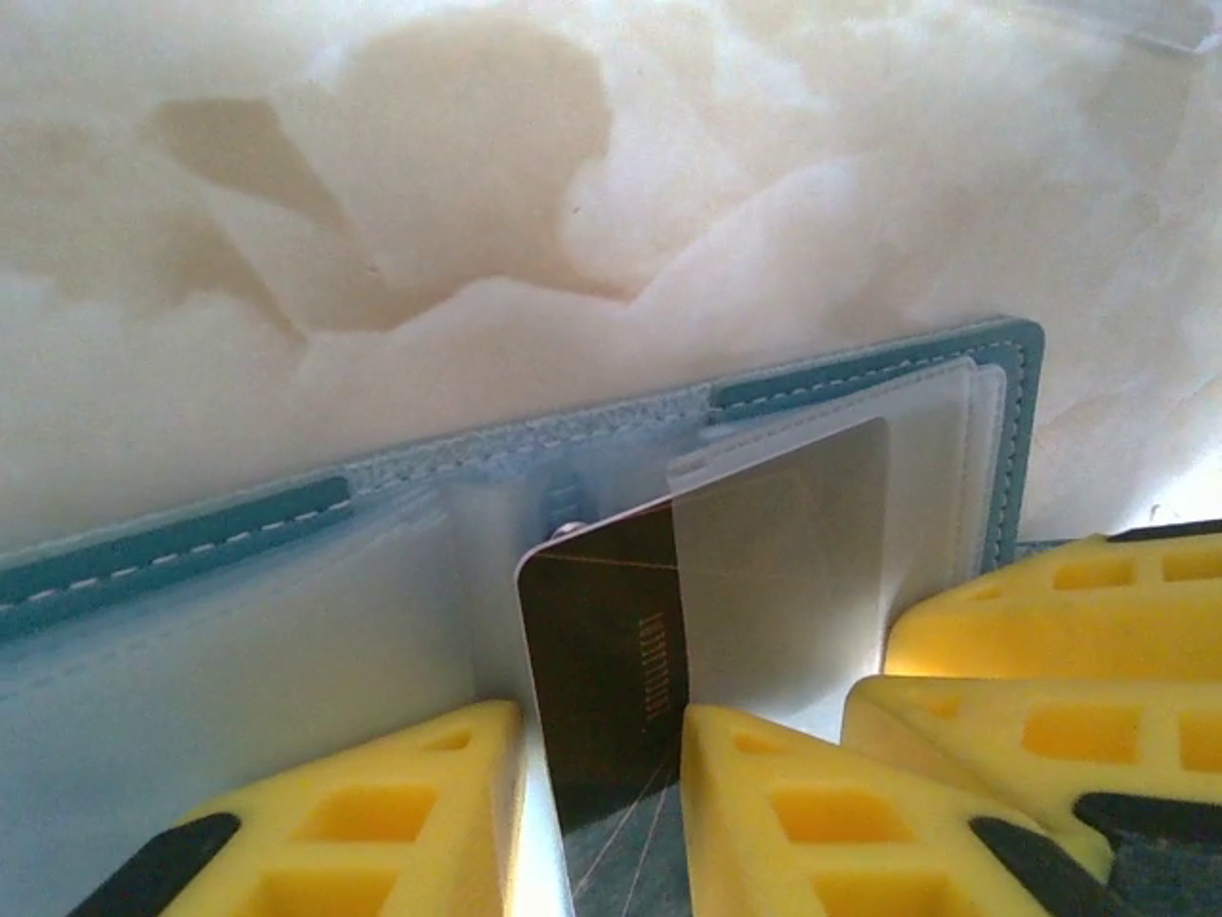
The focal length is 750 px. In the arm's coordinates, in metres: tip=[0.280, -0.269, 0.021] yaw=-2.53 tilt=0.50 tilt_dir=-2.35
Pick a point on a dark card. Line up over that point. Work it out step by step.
Dark card: pixel (590, 669)
Where the gripper would land: (604, 739)
Offset right in the image ≈ -0.002 m
Offset up in the image ≈ 0.011 m
Image right, in the arm's axes = (cos(yaw), sin(yaw)) = (cos(-2.53), sin(-2.53)) = (-0.819, -0.574)
Image up, in the arm's axes = (-sin(yaw), cos(yaw)) = (0.574, -0.819)
Move = offset right · image right + offset up · image up = -0.002 · (-0.819, -0.574) + 0.011 · (0.574, -0.819) = (0.008, -0.008) m
Target = tip + move = (0.280, -0.269) + (0.008, -0.008) = (0.288, -0.277) m
Length of the move = √(0.008² + (-0.008)²) = 0.011 m
Already lined up (within 0.02 m)? 0.011 < 0.02, so yes
